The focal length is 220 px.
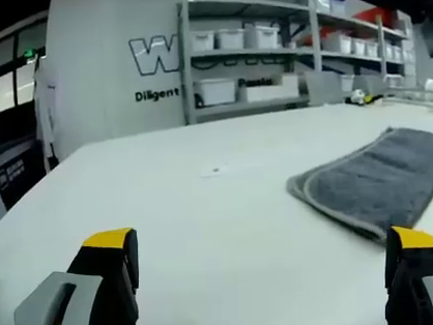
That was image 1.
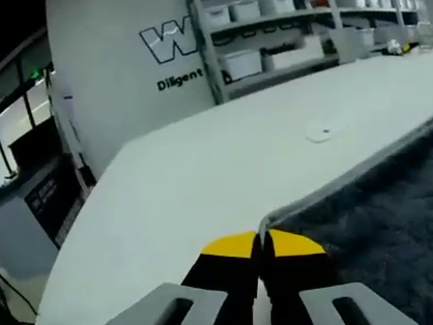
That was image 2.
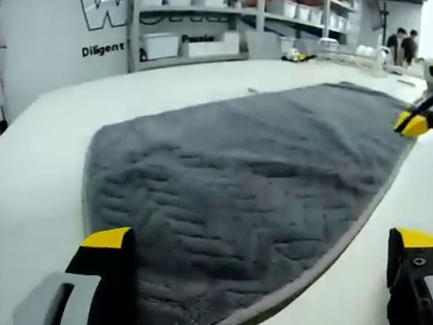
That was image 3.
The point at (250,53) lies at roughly 6.8 ft from the camera.
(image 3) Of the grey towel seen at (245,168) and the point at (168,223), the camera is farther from the grey towel seen at (245,168).
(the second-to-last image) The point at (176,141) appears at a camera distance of 1.9 ft.
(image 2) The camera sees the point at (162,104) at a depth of 7.9 ft.
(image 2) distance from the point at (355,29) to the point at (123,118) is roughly 9.1 ft
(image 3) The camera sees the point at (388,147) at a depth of 0.7 ft.
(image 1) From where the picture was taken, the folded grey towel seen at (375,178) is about 0.8 ft away.
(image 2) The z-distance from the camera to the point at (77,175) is 6.6 ft.
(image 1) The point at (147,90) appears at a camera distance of 7.9 ft.
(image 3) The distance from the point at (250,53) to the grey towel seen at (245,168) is 7.2 ft.
